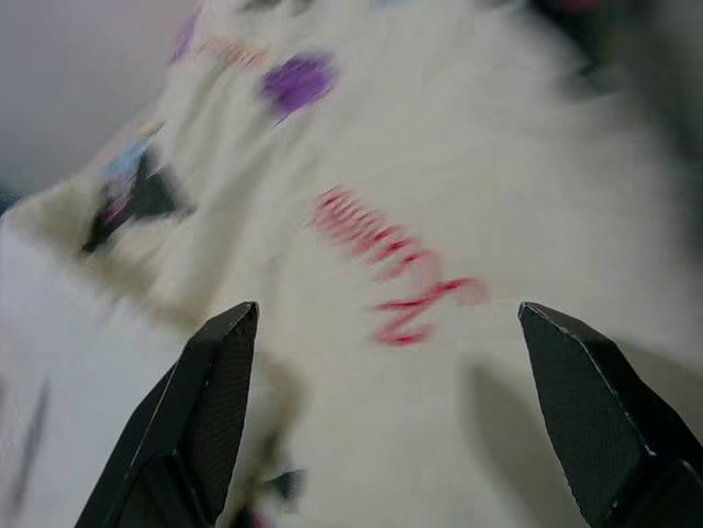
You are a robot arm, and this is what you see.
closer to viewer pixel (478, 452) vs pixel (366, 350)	Pixel (478, 452).
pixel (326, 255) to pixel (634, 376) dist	6.9 inches.
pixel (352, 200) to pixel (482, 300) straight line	4.2 inches.
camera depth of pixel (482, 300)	6.7 inches.
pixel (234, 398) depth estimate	3.5 inches.
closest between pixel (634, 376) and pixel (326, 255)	Pixel (634, 376).
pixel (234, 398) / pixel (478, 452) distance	3.6 inches.
